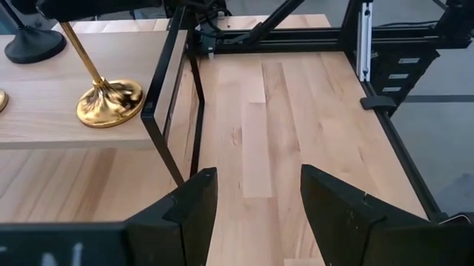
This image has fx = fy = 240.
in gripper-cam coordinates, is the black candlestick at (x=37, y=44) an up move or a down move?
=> Up
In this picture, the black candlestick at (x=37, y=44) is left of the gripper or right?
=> Left
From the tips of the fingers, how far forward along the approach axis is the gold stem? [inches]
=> 3.9 inches
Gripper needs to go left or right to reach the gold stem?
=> Left
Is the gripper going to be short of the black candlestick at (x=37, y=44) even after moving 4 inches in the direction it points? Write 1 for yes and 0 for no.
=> 1
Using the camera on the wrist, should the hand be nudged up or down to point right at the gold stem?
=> Up
